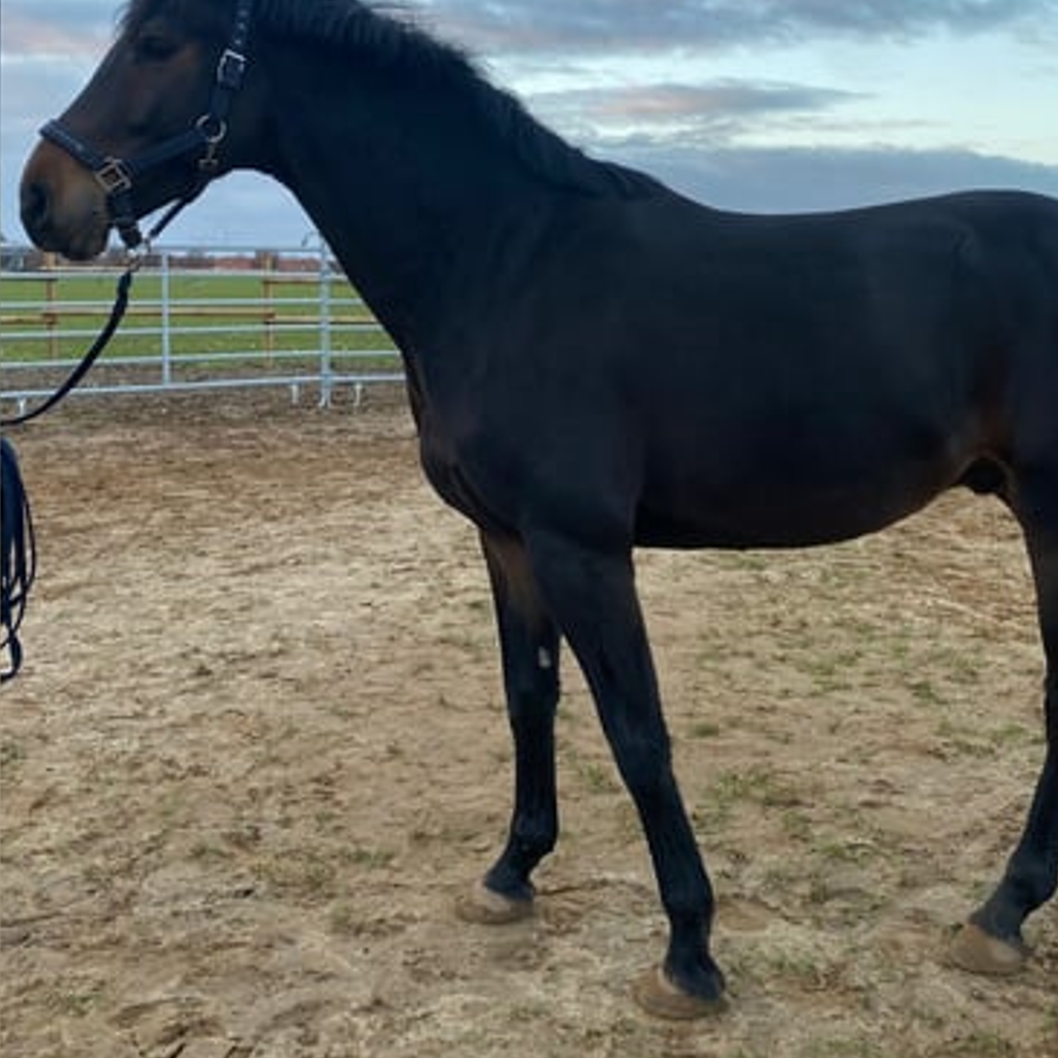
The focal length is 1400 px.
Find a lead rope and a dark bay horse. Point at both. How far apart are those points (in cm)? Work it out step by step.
Lead rope: at (13, 473), depth ≈ 249.9 cm
Dark bay horse: at (700, 392), depth ≈ 303.9 cm
Difference across the image ≈ 126.2 cm
Depth difference = 303.9 − 249.9 = 54.0 cm
Distance = √(difference across the image² + depth difference²) = √(126.2² + 54.0²) = 137.3 cm
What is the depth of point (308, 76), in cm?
316.8
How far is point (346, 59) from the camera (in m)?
3.19
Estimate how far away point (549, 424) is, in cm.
299.6
